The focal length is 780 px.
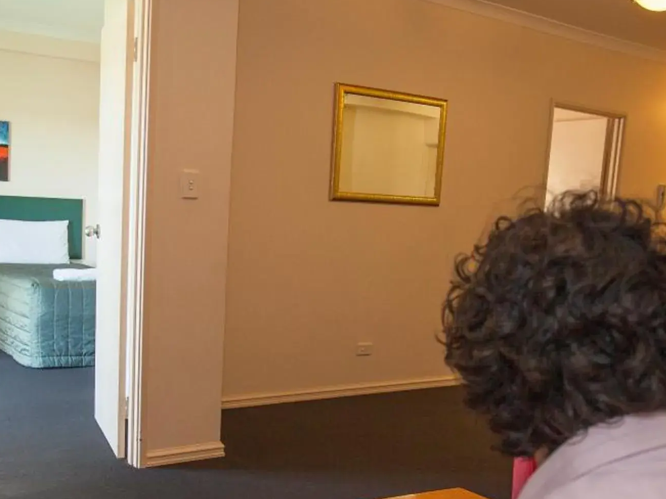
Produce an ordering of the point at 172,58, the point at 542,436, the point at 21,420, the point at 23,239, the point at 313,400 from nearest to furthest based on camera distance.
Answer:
1. the point at 542,436
2. the point at 172,58
3. the point at 21,420
4. the point at 313,400
5. the point at 23,239

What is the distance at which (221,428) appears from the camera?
4104 millimetres

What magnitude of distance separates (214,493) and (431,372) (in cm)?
253

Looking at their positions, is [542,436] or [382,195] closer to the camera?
[542,436]

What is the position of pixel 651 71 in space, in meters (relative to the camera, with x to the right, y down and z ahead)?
(2.45, -1.35, 6.28)

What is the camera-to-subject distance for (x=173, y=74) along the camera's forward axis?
3.38 m

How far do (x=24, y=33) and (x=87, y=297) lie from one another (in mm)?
2793

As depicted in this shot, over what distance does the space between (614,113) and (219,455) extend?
13.4 feet

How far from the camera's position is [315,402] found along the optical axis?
4.77 m

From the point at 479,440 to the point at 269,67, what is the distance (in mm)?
2356

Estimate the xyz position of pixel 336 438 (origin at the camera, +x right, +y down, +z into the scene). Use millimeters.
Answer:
(18, 1005, 4052)

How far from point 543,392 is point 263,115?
3937 mm

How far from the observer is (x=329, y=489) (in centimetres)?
330

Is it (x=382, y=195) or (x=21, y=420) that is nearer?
(x=21, y=420)

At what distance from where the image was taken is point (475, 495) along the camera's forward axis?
2316 mm

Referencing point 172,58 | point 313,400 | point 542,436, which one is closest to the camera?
point 542,436

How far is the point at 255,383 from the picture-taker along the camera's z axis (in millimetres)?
4602

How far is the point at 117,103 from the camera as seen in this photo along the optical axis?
3.57 metres

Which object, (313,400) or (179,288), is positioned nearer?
(179,288)

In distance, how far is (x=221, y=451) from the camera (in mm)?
3640

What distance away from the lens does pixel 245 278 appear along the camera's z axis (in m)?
4.51

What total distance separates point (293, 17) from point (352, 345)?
6.49 feet

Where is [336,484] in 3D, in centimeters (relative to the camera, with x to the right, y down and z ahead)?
(1, 105, 337)
